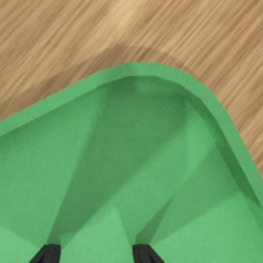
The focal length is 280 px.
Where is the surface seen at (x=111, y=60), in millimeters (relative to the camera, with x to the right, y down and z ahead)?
(-9, -30, 118)

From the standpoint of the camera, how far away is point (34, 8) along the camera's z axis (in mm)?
113

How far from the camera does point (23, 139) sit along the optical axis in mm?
108

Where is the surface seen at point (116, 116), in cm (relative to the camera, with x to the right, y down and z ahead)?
(-0.6, -0.6, 11.4)

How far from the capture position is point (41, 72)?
11.3 centimetres

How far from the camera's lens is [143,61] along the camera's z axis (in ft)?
0.392

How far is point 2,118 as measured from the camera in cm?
11.0

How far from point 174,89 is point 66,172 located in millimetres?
55

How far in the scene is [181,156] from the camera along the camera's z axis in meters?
0.118

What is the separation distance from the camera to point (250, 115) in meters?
0.126

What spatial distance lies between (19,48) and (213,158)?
3.67 inches

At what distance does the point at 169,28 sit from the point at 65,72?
4.8 centimetres

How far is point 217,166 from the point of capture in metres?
0.120

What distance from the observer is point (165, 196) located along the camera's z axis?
11.6 cm

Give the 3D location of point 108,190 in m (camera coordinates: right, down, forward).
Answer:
(-0.009, 0.024, 0.113)

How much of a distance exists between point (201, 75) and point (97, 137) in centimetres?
5.2
